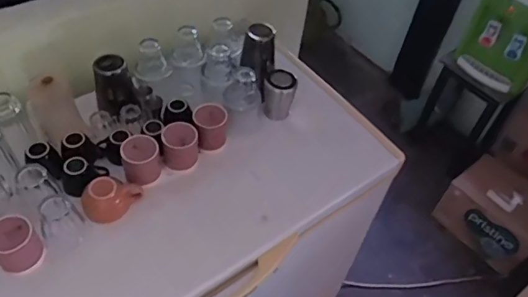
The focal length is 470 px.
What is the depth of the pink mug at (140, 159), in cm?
87.9
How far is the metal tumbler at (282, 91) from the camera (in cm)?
103.5
